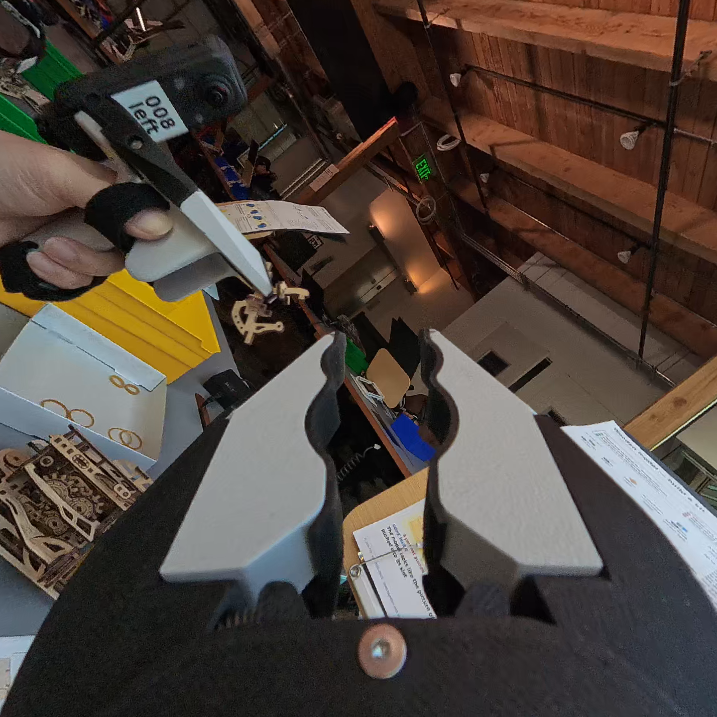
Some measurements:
Query: From the camera, how far is the surface at x=106, y=215?
Result: Its depth is about 22.4 centimetres.
Query: From the camera, how far is the surface at x=64, y=470?
Result: Its depth is about 34.3 centimetres.
Query: From the camera, how far is the surface at x=578, y=458?
Result: Its depth is about 7.9 centimetres.
Query: From the camera, how far is the surface at x=299, y=575?
Result: Its depth is about 7.0 centimetres.
Query: From the camera, how far is the surface at x=422, y=611?
Result: Its depth is about 39.6 centimetres.
Query: From the camera, how far is the surface at x=441, y=1?
Result: Its depth is about 375.3 centimetres.
